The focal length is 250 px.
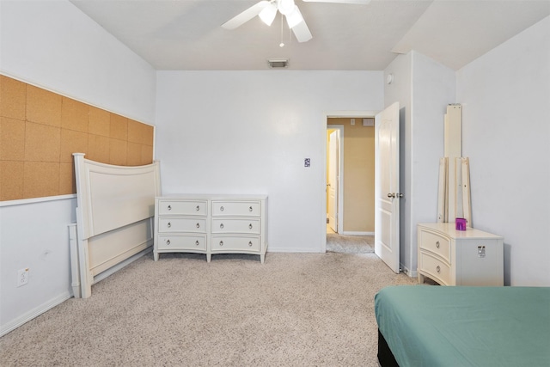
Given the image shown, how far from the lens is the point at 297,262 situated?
322 cm

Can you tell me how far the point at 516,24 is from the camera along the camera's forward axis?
1985 mm

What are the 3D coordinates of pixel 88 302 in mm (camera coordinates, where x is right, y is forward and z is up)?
(-1615, 2176, -1037)

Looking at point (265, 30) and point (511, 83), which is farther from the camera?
point (265, 30)

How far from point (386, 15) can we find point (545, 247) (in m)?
2.31

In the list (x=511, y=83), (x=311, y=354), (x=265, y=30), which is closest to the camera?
(x=311, y=354)

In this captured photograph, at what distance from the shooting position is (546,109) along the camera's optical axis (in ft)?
6.02

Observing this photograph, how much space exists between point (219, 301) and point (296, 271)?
102 centimetres

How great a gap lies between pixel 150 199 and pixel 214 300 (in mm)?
1799

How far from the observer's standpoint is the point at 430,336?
102 centimetres

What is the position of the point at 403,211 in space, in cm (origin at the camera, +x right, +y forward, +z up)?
(153, 299, -34)

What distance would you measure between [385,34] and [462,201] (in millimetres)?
1928

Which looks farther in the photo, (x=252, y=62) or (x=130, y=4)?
(x=252, y=62)

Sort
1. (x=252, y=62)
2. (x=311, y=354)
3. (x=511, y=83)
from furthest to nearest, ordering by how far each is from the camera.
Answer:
(x=252, y=62) > (x=511, y=83) > (x=311, y=354)

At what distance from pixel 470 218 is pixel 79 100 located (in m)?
3.98

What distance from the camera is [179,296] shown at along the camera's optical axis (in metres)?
2.29

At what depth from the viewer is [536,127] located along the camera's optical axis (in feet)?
6.26

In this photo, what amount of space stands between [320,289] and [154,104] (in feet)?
11.0

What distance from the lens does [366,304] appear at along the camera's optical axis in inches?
84.8

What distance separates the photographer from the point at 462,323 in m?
1.10

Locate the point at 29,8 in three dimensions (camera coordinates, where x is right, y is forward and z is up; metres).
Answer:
(-1.86, 1.90, 1.33)

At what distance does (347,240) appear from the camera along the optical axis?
4.40m

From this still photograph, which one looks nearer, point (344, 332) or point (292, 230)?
point (344, 332)
